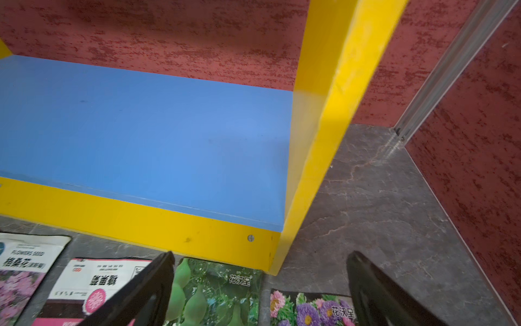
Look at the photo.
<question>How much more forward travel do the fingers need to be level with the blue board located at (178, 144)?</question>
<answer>11.5cm.</answer>
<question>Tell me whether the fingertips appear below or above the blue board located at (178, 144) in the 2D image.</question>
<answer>Below.</answer>
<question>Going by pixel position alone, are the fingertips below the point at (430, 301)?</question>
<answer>No.</answer>
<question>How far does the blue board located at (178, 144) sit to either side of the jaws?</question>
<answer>8.4cm left.</answer>
